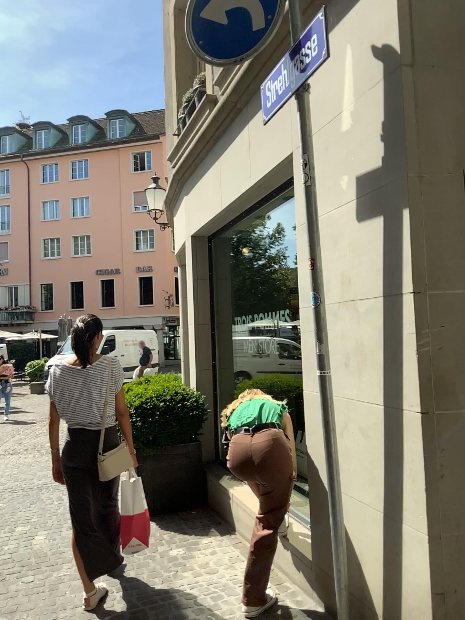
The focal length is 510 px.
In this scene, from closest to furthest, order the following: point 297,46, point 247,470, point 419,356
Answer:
point 419,356, point 297,46, point 247,470

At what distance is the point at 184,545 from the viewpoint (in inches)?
147

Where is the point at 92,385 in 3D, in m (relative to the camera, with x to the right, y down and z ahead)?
(-0.85, 0.46, 3.08)

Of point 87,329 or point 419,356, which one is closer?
point 419,356

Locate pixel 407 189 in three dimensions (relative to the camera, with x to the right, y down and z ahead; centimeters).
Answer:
(69, -47, 204)

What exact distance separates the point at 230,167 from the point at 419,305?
2.34m

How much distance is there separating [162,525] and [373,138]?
11.3ft

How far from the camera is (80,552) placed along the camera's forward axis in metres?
2.98

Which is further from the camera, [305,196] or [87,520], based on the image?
[87,520]

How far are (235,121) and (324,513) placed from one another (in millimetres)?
2743

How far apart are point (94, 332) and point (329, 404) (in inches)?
57.6

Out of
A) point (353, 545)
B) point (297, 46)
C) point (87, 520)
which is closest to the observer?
point (297, 46)

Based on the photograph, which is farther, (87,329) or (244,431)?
(87,329)

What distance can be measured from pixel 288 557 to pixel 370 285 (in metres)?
1.89

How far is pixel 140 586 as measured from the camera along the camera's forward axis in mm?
3045

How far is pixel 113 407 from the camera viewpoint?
3.15 m

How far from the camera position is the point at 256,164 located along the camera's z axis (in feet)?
11.4

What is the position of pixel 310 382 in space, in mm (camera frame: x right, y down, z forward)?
(393, 382, 2641)

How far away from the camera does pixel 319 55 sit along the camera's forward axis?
2.13 metres

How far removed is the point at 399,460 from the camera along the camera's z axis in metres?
2.08

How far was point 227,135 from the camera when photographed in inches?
156

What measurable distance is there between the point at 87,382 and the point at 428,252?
2.07 meters

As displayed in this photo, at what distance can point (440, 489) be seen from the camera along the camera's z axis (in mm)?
1942
